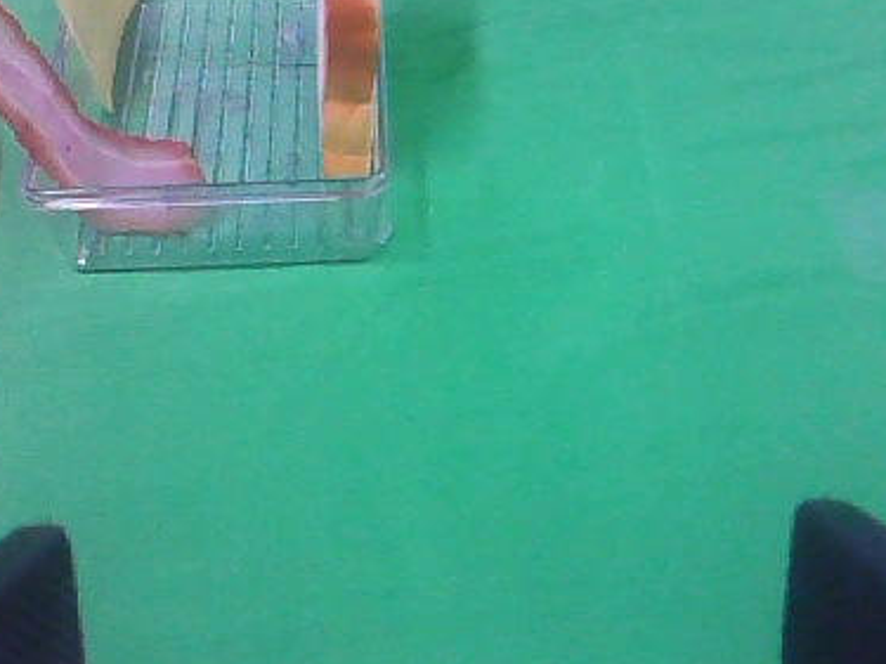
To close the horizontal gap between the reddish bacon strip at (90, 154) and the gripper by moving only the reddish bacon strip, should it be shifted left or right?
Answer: right
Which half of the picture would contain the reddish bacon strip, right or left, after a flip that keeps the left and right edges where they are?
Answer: left
